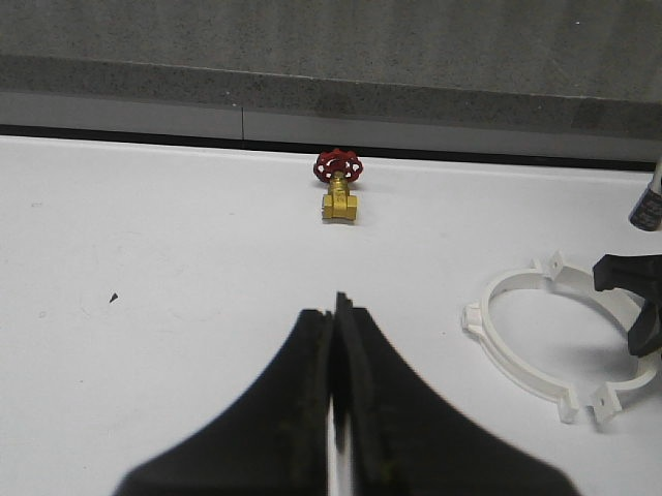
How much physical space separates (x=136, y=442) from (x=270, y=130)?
362mm

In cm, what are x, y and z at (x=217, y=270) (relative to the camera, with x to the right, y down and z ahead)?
(-10.0, 4.0, 44.6)

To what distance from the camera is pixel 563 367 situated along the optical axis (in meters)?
0.400

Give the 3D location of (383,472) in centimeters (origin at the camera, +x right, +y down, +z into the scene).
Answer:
(0.6, 3.1, 6.3)

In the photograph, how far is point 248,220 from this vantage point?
0.499 meters

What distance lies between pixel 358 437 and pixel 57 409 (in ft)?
1.106

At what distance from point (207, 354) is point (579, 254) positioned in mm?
365

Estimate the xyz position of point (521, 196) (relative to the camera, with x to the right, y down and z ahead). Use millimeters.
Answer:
(212, -32, 569)

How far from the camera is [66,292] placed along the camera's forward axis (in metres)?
0.413

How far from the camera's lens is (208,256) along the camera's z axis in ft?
1.503

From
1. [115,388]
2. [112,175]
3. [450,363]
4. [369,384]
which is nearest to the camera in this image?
[369,384]

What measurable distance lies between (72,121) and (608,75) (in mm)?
617

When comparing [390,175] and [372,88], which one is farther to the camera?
[390,175]

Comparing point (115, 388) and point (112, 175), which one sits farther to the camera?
point (112, 175)

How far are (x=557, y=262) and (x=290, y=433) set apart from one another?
43.2 centimetres

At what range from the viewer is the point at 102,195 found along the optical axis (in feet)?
1.665

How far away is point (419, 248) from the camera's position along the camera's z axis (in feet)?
1.612

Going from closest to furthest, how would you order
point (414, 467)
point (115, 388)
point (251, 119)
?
1. point (414, 467)
2. point (115, 388)
3. point (251, 119)

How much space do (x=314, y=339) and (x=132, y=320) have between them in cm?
33.3

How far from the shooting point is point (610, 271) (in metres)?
0.334

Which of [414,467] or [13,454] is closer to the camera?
[414,467]

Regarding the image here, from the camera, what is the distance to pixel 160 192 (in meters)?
0.520

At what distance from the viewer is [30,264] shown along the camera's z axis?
433 mm
